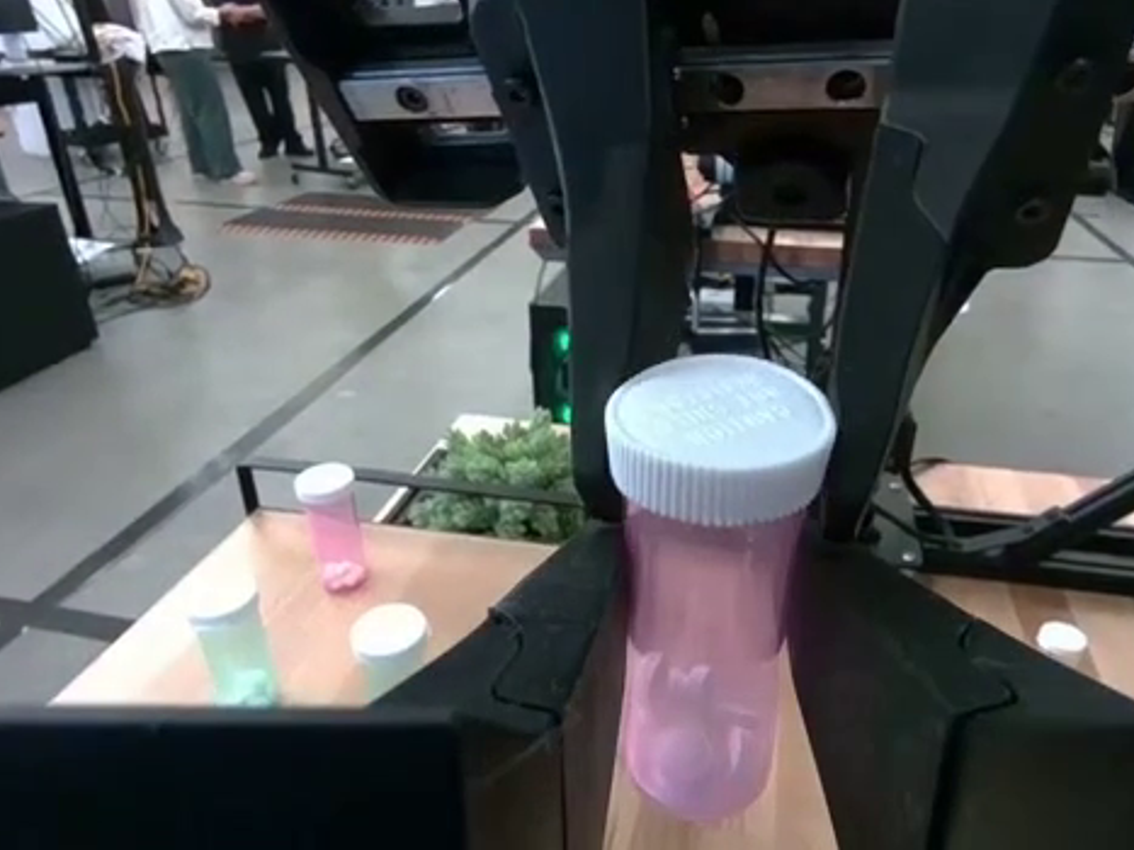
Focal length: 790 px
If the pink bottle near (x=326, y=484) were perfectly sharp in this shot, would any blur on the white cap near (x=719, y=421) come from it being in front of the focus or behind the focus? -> in front of the focus
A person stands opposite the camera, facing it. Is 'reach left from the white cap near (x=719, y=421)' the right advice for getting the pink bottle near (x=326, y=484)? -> no
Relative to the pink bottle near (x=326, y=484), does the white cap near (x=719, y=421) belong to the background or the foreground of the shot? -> the foreground
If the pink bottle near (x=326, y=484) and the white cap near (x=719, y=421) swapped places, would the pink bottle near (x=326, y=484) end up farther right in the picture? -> yes
